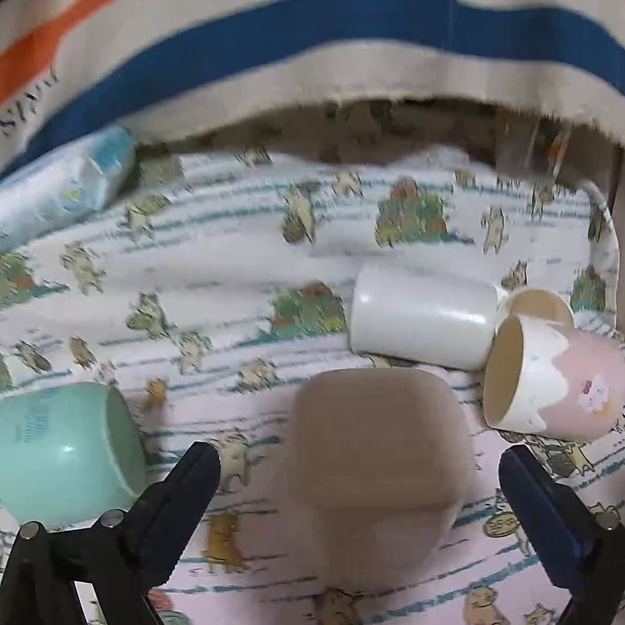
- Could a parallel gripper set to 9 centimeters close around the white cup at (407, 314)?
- Yes
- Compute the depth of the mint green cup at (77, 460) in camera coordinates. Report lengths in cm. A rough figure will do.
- 13 centimeters
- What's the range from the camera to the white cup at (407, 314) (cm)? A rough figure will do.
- 26 centimeters
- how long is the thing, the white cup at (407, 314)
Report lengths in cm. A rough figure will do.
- 11 centimeters
